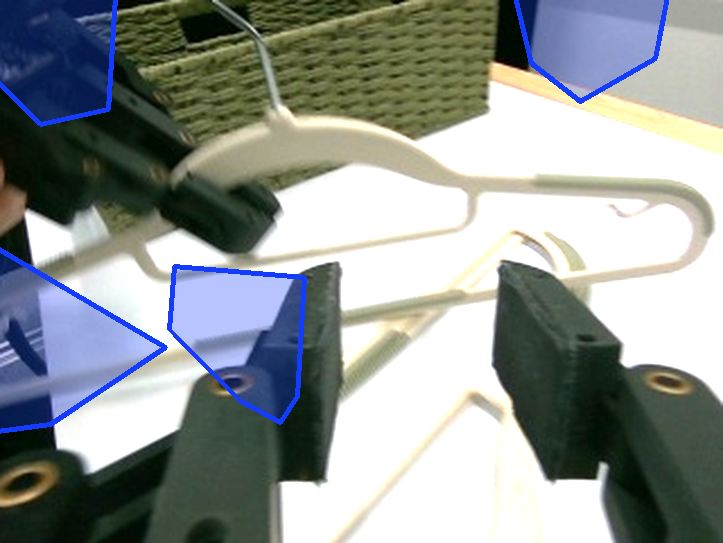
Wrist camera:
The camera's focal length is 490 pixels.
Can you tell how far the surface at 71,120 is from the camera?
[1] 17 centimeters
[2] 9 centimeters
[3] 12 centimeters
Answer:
[1]
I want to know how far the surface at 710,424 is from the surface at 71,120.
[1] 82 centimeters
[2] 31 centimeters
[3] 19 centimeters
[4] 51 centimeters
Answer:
[3]
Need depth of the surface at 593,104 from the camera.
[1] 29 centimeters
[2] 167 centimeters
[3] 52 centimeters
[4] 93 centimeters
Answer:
[3]
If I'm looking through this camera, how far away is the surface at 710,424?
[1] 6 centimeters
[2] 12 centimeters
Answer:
[1]
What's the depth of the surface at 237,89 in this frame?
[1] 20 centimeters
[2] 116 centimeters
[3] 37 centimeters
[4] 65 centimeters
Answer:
[3]
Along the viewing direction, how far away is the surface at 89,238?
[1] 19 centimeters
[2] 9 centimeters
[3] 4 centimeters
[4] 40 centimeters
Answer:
[4]
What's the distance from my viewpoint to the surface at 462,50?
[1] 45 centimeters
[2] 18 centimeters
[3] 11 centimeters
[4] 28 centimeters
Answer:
[1]
